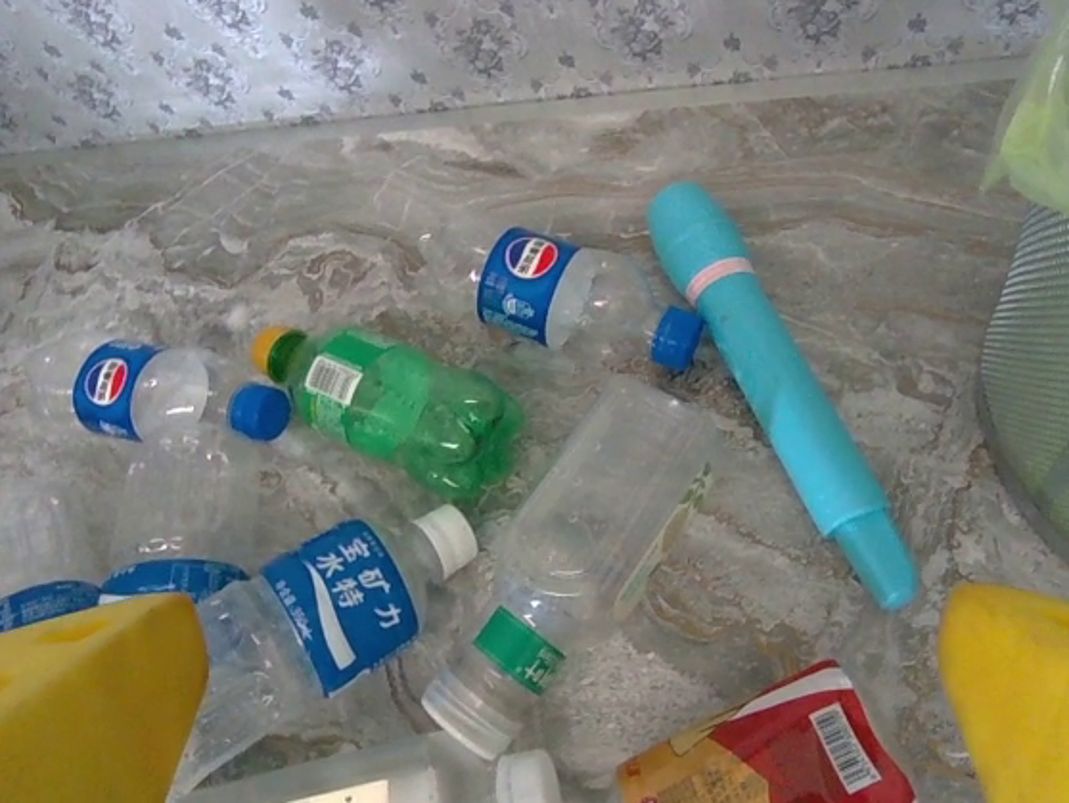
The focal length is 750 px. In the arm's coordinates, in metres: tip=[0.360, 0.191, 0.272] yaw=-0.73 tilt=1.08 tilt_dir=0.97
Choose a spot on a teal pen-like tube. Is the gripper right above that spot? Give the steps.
Teal pen-like tube: at (774, 382)
Spot straight below the gripper: (718, 779)
Error right in the picture ~ 0.045 m
Error up in the picture ~ 0.160 m
Picture right, in the arm's axes = (cos(yaw), sin(yaw)) = (cos(-0.73), sin(-0.73)) = (0.745, -0.667)
Picture up, in the arm's axes = (-sin(yaw), cos(yaw)) = (0.667, 0.745)
Move = error right * picture right + error up * picture up = 0.045 * (0.745, -0.667) + 0.160 * (0.667, 0.745) = (0.140, 0.089) m
Goal = tip + move = (0.360, 0.191) + (0.140, 0.089) = (0.500, 0.280) m
Length of the move = sqrt(0.140**2 + 0.089**2) = 0.166 m
Lined up (within 0.02 m)? 0.166 >= 0.02, so no
